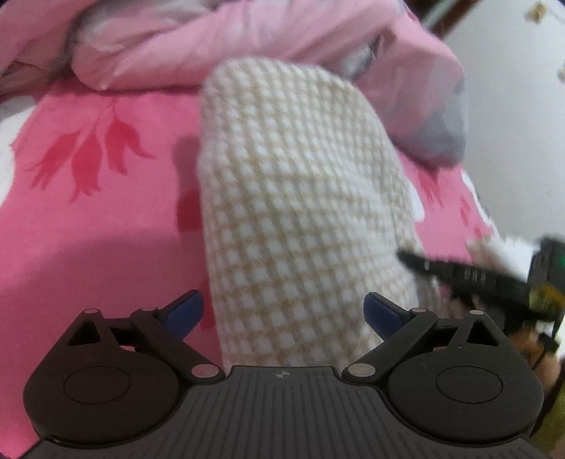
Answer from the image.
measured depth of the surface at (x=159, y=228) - 21.7cm
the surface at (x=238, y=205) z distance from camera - 16.0cm
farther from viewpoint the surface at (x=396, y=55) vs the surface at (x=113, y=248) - The surface at (x=396, y=55)
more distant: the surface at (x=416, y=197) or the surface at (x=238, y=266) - The surface at (x=416, y=197)
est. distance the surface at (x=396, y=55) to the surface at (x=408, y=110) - 10.5cm
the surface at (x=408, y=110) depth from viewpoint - 40.5cm
